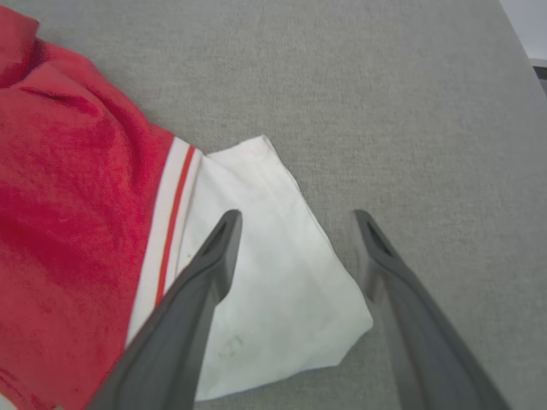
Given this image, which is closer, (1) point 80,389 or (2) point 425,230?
(1) point 80,389

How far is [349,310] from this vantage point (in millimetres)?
160

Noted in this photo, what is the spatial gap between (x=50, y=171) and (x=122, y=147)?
0.127 ft

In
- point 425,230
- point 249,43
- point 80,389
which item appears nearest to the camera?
point 80,389

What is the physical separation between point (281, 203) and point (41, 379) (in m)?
0.154

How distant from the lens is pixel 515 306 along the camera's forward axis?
165 millimetres

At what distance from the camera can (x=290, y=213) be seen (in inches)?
6.66

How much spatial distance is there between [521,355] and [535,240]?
0.255 feet

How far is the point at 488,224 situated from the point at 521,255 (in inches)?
1.20

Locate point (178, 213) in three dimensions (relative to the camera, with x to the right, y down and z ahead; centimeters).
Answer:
(-5.4, 0.5, 16.3)

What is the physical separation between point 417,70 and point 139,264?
241mm

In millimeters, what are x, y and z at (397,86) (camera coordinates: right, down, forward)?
(95, -91, 204)

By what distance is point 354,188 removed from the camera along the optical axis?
0.175 metres

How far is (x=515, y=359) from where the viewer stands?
15.6 centimetres

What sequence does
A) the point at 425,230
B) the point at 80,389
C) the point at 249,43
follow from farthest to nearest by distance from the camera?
1. the point at 249,43
2. the point at 425,230
3. the point at 80,389

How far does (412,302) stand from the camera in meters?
0.068

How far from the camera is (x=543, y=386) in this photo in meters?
0.152

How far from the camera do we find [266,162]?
0.176 meters

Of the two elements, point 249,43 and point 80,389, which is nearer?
point 80,389

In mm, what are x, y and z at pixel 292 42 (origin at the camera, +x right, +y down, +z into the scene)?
(15, -128, 215)

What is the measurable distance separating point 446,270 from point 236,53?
21.2 centimetres

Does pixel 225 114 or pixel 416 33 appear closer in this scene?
pixel 225 114

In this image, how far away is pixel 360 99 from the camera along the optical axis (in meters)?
0.198
